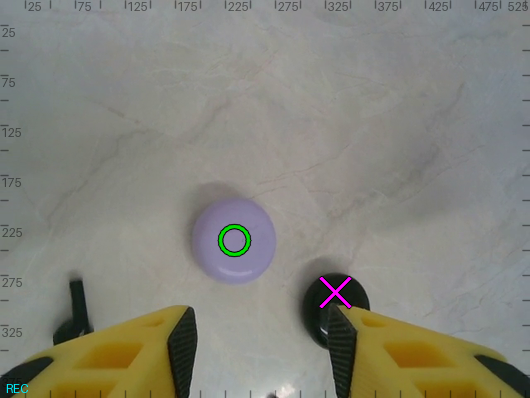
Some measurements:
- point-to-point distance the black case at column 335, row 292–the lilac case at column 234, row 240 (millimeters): 77
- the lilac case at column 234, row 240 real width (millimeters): 49
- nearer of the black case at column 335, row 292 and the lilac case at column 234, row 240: lilac case
